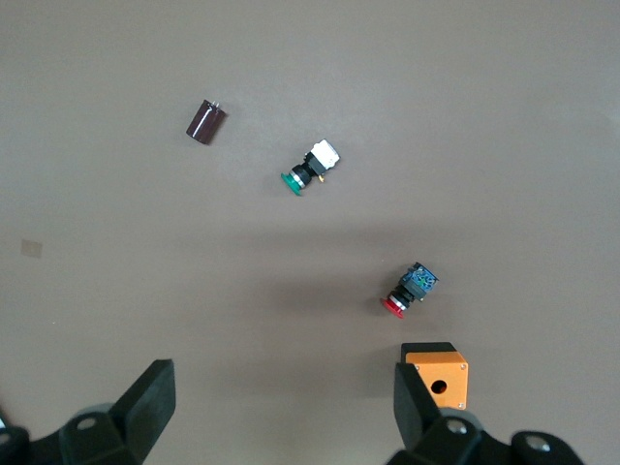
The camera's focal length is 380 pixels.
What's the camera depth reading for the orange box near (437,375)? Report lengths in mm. 508 millimeters
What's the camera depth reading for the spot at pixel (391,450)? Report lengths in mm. 598 millimeters
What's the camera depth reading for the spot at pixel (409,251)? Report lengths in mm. 541 millimeters
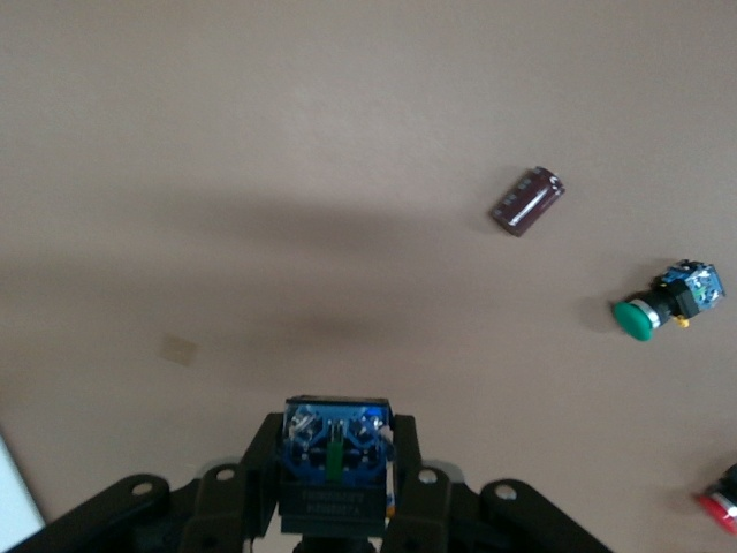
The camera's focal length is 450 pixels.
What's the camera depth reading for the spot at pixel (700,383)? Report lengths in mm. 415 millimeters
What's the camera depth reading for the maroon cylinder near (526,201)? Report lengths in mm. 345 millimeters
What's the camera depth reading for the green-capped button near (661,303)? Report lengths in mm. 369 millimeters
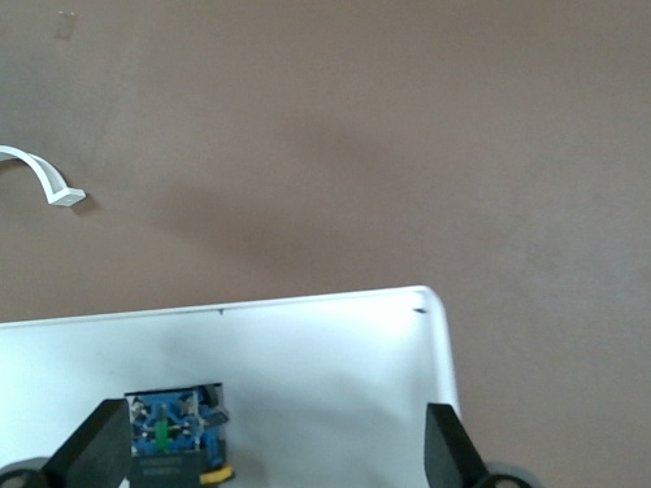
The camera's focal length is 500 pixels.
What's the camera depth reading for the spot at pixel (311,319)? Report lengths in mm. 226 millimeters
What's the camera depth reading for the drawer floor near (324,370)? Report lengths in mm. 223 millimeters
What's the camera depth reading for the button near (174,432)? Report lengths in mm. 208 millimeters
